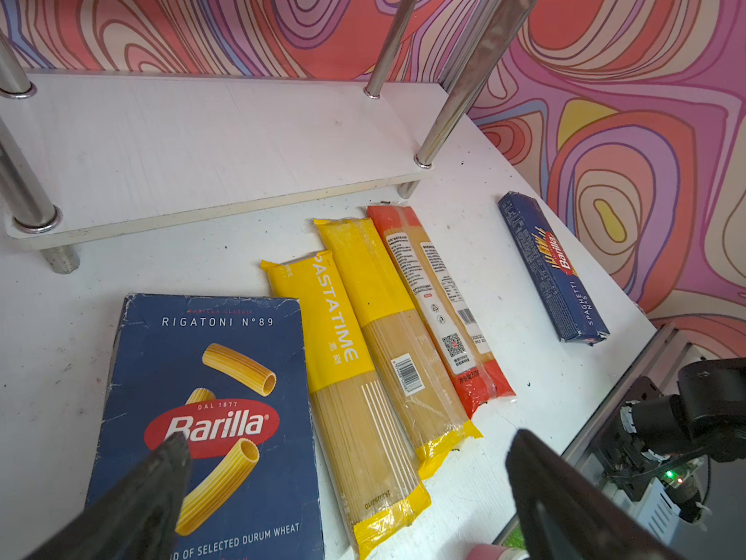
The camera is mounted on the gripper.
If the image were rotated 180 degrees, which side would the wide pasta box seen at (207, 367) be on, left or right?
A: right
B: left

A: right

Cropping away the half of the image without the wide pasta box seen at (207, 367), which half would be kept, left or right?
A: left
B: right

A: left

